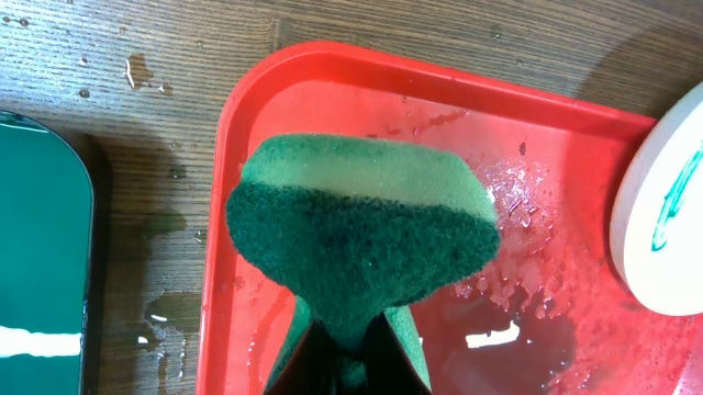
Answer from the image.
In the photo, the red tray at (545,144) appears, relative to the sponge, more to the right.
The way the red tray at (545,144) must go, vertically in the frame, to land at the sponge is down.
the depth move for the sponge to reach the red tray at (545,144), relative to the camera, is farther
